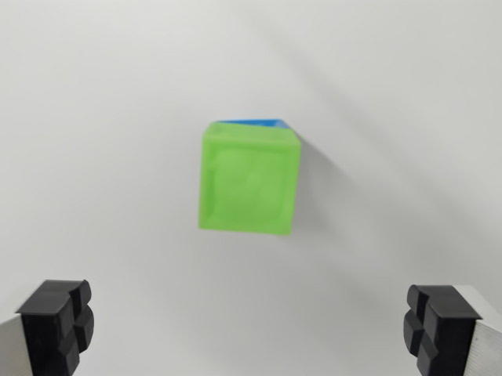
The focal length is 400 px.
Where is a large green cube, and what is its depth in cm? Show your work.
Position in the image: (249, 156)
Edges: (202, 171), (296, 178)
Apparent span = sqrt((296 - 202)^2 + (178 - 171)^2) = 94 px
Physical span ≈ 5.1 cm
Distance = focal length * physical span / apparent span = 400 * 5.1 / 94 = 21.7 cm
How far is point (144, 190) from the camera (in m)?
0.326
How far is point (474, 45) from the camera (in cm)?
29.9
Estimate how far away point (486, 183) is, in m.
0.328
